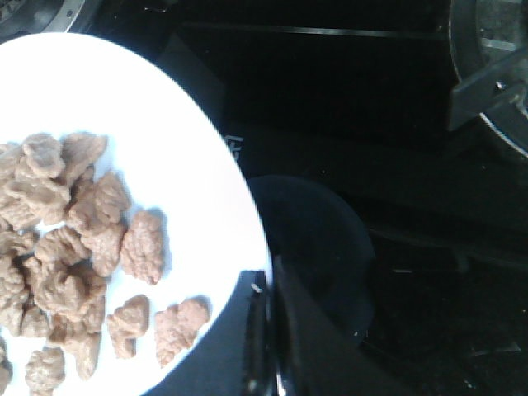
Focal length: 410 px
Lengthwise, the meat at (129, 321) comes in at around 2 centimetres.
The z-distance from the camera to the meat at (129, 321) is 14 centimetres.
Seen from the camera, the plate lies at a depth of 13 centimetres.
